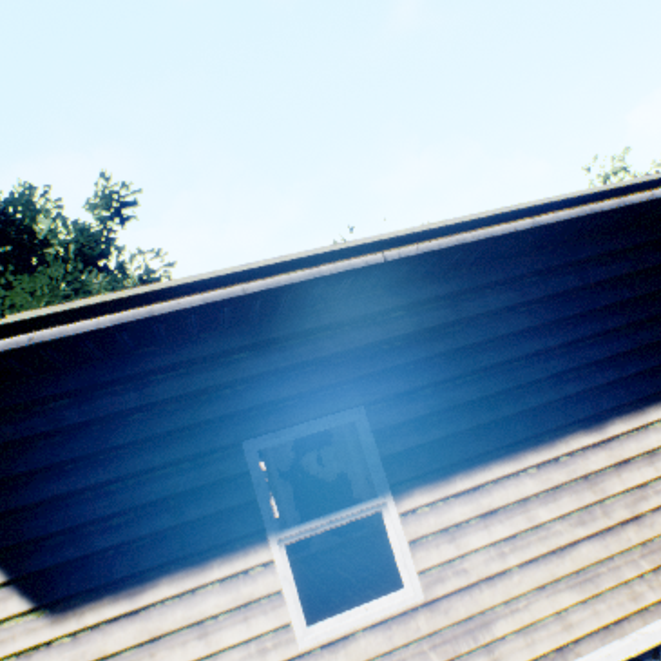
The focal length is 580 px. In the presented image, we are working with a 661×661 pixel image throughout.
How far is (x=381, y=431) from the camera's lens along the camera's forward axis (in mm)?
4788

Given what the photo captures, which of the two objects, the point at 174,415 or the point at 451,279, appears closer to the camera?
the point at 174,415

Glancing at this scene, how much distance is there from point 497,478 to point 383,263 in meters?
2.26

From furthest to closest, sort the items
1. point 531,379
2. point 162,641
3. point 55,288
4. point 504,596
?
point 55,288
point 531,379
point 504,596
point 162,641

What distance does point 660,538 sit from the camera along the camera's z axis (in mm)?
5006

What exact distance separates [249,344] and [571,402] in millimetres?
2928

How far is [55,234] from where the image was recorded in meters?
40.0

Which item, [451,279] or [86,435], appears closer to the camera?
[86,435]

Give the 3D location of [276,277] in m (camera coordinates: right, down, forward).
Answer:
(-0.34, -0.32, 3.66)

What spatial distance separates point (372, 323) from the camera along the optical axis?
501 cm

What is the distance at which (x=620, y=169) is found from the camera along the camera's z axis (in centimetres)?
5099

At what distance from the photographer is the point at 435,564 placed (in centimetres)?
460

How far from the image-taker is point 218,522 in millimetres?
4379

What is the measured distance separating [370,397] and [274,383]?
2.66ft

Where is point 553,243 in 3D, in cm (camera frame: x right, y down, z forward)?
(210, -81, 543)

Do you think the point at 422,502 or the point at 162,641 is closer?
the point at 162,641

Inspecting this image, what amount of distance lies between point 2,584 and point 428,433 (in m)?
3.33

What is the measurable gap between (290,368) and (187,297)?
1.46 meters

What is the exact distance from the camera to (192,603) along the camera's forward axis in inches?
166

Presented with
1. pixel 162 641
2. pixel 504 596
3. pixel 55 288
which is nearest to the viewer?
pixel 162 641

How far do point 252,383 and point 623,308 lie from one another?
11.9ft

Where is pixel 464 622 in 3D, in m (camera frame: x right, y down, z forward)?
(1.07, 2.33, 4.52)

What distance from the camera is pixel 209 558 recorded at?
431cm
